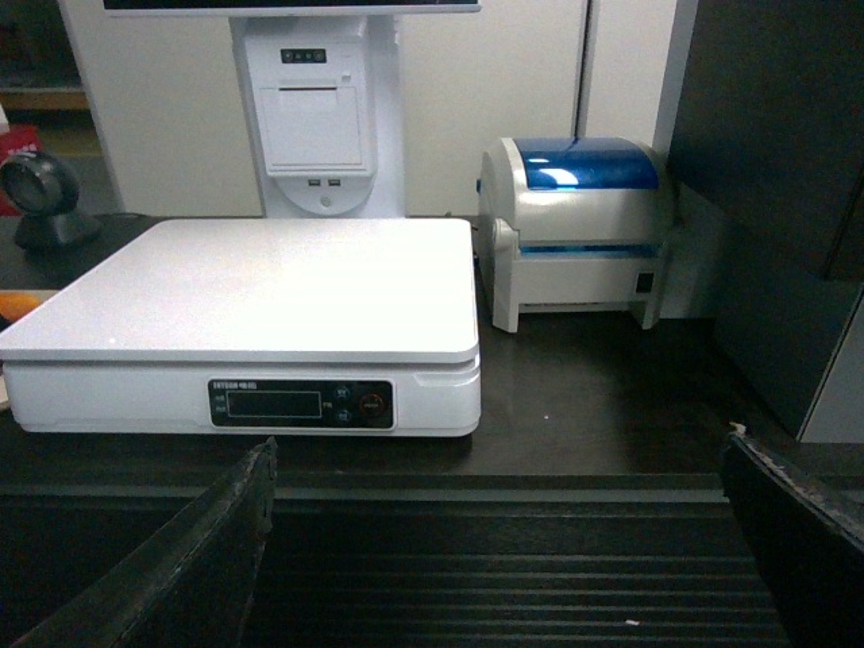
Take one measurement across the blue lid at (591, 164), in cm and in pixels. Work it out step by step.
True size ≈ 12.0 cm
Edge pixels: (524, 164), (652, 164)
Size in the image = 652 - 524 = 128 px
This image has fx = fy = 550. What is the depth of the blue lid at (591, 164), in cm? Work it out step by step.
Distance = focal length * true size / size in the image = 550 * 12.0 / 128 = 51.6 cm
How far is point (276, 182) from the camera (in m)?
0.655
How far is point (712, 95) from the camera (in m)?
0.444
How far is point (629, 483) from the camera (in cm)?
39.6
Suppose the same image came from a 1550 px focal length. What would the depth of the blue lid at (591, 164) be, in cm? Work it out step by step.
Distance = focal length * true size / size in the image = 1550 * 12.0 / 128 = 145.3 cm
